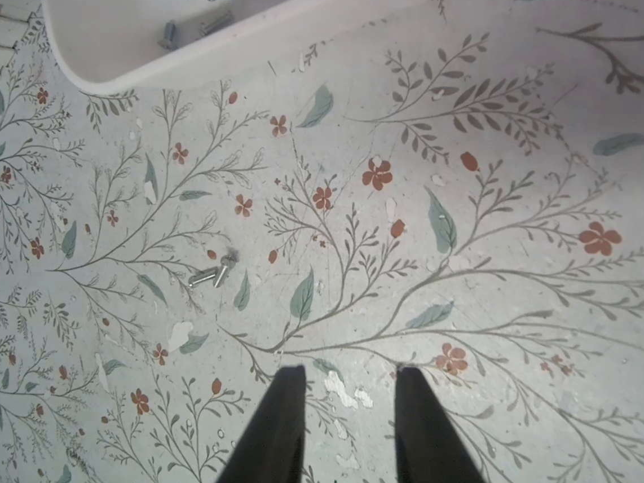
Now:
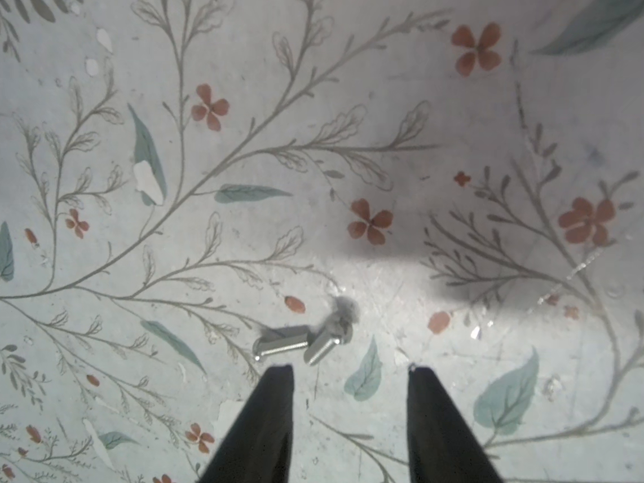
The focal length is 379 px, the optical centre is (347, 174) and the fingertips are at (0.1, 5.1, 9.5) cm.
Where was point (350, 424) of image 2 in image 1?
[236, 328]
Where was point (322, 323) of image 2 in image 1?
[224, 264]
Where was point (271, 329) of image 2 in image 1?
[200, 271]
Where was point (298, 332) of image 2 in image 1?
[212, 271]
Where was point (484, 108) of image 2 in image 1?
[282, 149]
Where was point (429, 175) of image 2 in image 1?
[265, 180]
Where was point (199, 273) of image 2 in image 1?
[168, 241]
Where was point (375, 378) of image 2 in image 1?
[247, 295]
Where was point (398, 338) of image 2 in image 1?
[256, 268]
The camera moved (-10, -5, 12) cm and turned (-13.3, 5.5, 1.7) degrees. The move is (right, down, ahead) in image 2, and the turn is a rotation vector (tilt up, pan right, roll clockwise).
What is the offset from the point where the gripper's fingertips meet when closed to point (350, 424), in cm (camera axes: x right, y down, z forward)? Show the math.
Match in image 1: (236, 328)
Lens distortion: small
With the camera's turn undone = (236, 328) rotated by (13.3, -5.5, -1.7) degrees = (207, 239)
Shift in y = 239 − 424 = -185 px
Pixels from centre = 239 − 174 = 65 px
Depth = (focal length × move down − pixels from centre × move ahead) ÷ shift = (379 × (-5) − 65 × 12) ÷ (-185) = (-1895 − 780) ÷ (-185) = -2675 ÷ (-185) = 14.5 cm
Right of the camera ≈ 0.1 cm
Down from the camera ≈ 8.9 cm
From the fingertips = (right, down, depth) − fingertips = (0.1, 8.9, 14.5) − (0.1, 5.1, 9.5) = (0.0, 3.8, 5.0) cm
Would the fingertips close on that exact spot? no
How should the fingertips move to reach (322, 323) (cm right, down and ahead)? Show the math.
Match in image 1: (224, 264)
Lens distortion: small
With the camera's turn undone = (224, 264) rotated by (13.3, -5.5, -1.7) degrees = (188, 180)
Shift in y = 180 − 323 = -143 px
Pixels from centre = 180 − 174 = 6 px
Depth = (focal length × move down − pixels from centre × move ahead) ÷ shift = (379 × (-5) − 6 × 12) ÷ (-143) = (-1895 − 72) ÷ (-143) = -1967 ÷ (-143) = 13.8 cm
Right of the camera ≈ -0.9 cm
Down from the camera ≈ 5.1 cm
From the fingertips = (right, down, depth) − fingertips = (-0.9, 5.1, 13.8) − (0.1, 5.1, 9.5) = (-1.0, 0.0, 4.3) cm
Would the fingertips close on that exact spot? no
